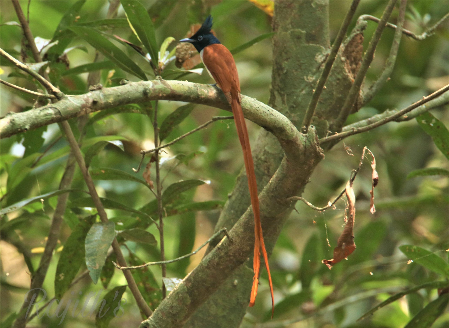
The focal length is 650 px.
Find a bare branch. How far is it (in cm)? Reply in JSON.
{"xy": [103, 216], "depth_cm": 87.9}
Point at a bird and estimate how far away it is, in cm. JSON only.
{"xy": [231, 91], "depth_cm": 78.8}
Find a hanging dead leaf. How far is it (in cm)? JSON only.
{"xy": [347, 230], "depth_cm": 74.1}
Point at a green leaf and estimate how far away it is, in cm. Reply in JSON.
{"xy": [85, 145], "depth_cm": 103.7}
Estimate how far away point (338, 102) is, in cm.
95.4
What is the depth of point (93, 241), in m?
0.83
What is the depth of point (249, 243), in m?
0.81
